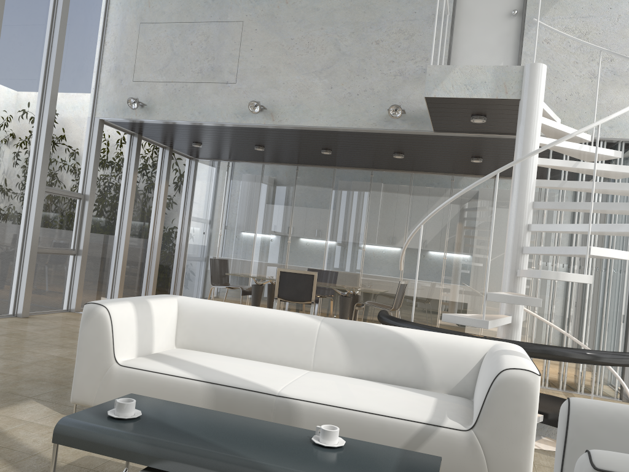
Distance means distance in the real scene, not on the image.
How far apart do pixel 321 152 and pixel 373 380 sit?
5229 mm

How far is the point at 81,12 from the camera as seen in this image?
7.17 metres

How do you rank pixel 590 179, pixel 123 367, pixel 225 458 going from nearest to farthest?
pixel 225 458
pixel 123 367
pixel 590 179

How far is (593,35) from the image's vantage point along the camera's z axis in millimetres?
5844

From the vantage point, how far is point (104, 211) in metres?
8.00

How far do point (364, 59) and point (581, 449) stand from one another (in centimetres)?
545

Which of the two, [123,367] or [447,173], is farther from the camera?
[447,173]

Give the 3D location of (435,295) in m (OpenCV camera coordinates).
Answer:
(1.95, 0.97, 8.78)

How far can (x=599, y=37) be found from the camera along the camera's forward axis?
583 centimetres

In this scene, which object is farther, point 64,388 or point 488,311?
point 488,311

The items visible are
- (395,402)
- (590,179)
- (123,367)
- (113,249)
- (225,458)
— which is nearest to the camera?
(225,458)

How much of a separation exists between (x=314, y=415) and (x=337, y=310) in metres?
6.42

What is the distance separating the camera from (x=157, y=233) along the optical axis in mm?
9233

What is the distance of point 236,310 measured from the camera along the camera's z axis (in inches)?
150

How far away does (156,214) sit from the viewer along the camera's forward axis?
925 centimetres

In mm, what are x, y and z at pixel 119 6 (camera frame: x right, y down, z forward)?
(-2708, -3185, 7562)

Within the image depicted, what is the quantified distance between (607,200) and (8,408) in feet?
19.2

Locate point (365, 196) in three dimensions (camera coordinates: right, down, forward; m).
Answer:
(0.86, -0.66, 9.21)

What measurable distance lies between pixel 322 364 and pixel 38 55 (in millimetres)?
5435

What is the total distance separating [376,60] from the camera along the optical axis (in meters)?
6.49

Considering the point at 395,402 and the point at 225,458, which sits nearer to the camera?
the point at 225,458

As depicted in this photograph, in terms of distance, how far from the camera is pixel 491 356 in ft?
10.1

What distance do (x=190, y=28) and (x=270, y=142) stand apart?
1.85 m
